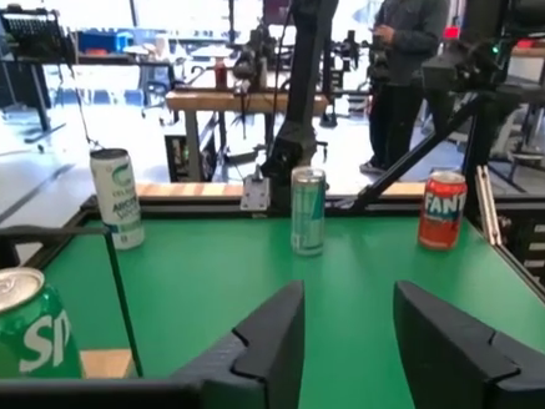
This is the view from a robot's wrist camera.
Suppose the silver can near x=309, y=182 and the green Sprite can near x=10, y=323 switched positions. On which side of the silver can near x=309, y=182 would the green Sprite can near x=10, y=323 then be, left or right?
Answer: Right.
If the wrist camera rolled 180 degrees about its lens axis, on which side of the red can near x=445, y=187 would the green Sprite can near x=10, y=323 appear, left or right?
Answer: Right.
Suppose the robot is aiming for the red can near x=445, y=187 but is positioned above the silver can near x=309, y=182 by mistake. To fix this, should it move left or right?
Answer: Right.
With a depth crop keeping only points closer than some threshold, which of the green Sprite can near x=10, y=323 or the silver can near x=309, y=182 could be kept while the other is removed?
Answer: The green Sprite can.
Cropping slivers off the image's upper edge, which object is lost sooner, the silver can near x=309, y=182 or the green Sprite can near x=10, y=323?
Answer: The silver can.
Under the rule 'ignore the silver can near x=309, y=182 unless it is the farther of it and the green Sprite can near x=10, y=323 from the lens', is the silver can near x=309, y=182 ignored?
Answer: No.
